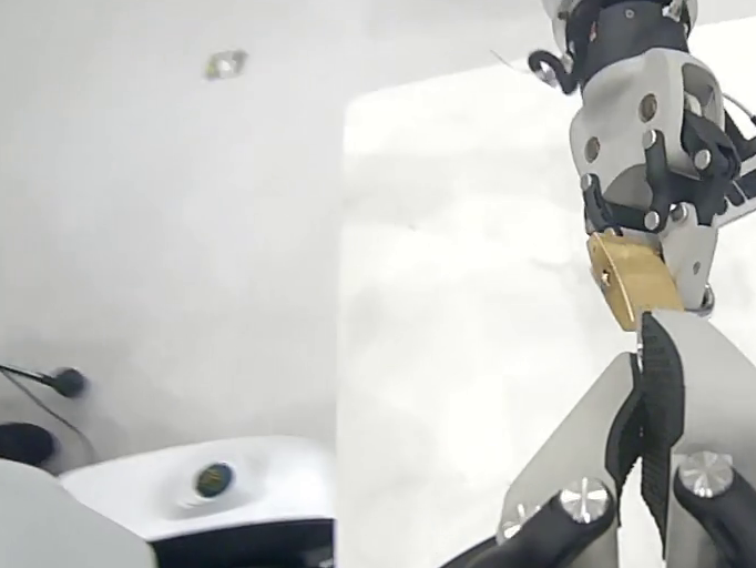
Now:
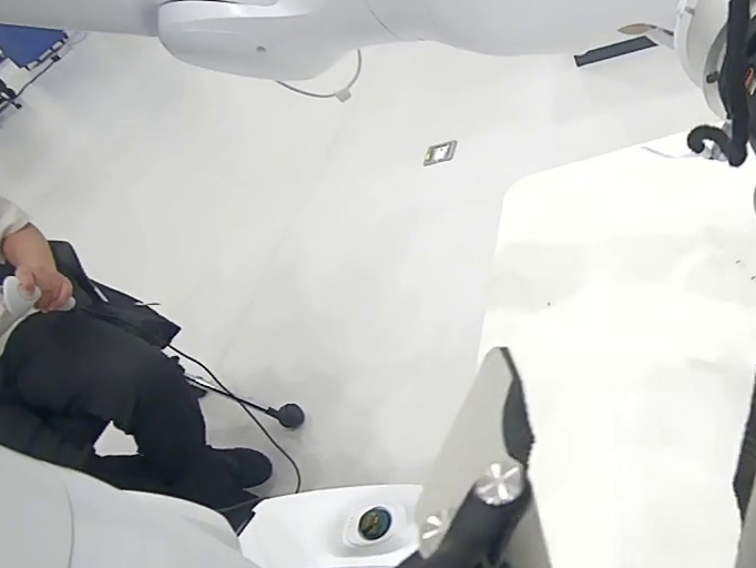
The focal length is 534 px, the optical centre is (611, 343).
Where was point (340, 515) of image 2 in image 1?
[170, 477]
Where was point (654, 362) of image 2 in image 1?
[525, 279]
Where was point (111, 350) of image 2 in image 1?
out of view
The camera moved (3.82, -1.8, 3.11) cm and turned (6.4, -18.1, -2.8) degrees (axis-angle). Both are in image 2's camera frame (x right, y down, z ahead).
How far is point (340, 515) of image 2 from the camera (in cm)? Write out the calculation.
Match in image 1: (170, 477)
Lens distortion: too large to triangulate
Depth ≈ 80.0 cm
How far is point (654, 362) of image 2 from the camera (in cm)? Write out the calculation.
Match in image 1: (525, 279)
Lens distortion: small
With the camera's turn undone = (525, 279) rotated by (-6.4, 18.1, 2.8) degrees = (697, 339)
Parallax in x = 697 − 654 = 43 px
Pixels from centre = 697 − 611 = 86 px
Depth = (focal length × move right − pixels from centre × move ahead) ÷ parallax = (534 × 3.82 − 86 × 3.11) ÷ 43 = (2039.88 − 267.46) ÷ 43 = 1772.42 ÷ 43 = 41.2 cm
